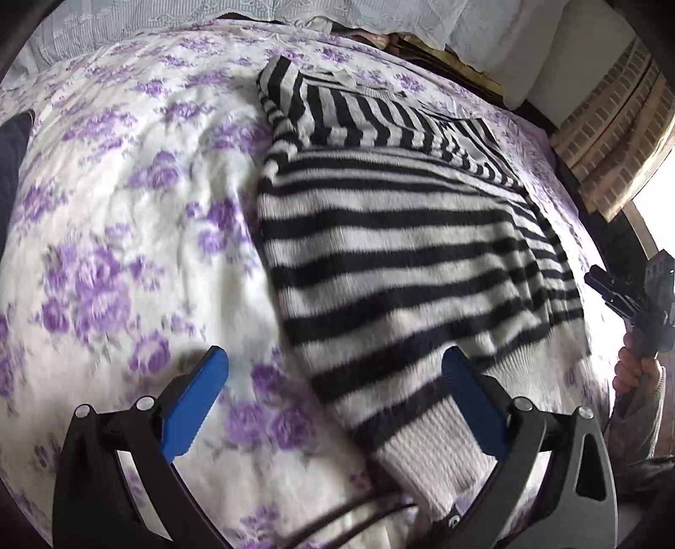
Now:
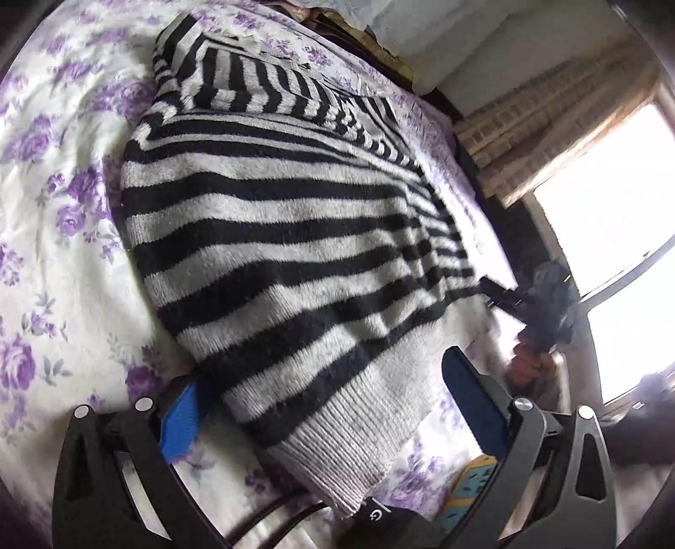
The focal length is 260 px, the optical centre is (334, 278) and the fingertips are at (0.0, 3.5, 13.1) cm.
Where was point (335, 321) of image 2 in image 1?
[447, 339]
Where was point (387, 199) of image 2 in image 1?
[496, 224]
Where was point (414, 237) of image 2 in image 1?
[521, 259]
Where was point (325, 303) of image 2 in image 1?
[441, 322]
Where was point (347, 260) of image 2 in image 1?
[462, 283]
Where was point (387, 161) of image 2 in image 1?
[493, 184]
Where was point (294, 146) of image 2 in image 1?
[408, 178]
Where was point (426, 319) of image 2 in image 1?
[530, 340]
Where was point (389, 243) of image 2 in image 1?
[499, 266]
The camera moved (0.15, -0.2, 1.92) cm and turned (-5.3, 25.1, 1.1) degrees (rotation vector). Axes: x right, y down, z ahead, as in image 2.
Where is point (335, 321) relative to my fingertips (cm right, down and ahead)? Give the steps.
In image 1: (447, 339)
Lens distortion: too large to triangulate
Depth by eye ≈ 13.2 cm
Right of the camera = (x − centre x) × depth / focal length = (335 − 334) × 13.2 / 260 = 0.1 cm
Down from the camera = (y − centre y) × depth / focal length = (321 − 278) × 13.2 / 260 = 2.2 cm
Offset = (right, down, depth) − fingertips = (0.1, 2.2, 13.2) − (0.0, 3.5, 13.1) = (0.1, -1.3, 0.1) cm
Between the fingers? maybe
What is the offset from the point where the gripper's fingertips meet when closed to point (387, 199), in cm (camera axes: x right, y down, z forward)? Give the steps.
In image 1: (496, 224)
Lens distortion: too large to triangulate
Depth by eye ≈ 21.0 cm
Right of the camera ≈ 4.5 cm
Down from the camera ≈ -6.6 cm
Offset = (right, down, depth) − fingertips = (4.5, -6.6, 21.0) − (0.0, 3.5, 13.1) = (4.5, -10.1, 7.9) cm
Between the fingers? no
